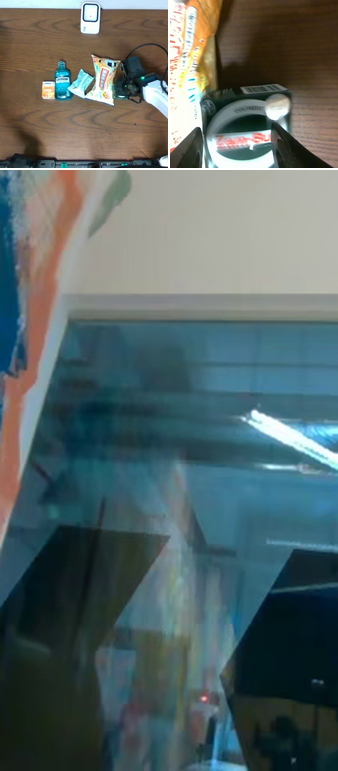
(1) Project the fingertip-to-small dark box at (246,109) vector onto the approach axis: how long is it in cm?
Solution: 0.9 cm
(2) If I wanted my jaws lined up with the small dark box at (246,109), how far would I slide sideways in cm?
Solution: right by 0.9 cm
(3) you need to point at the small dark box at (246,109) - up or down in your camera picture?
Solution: up
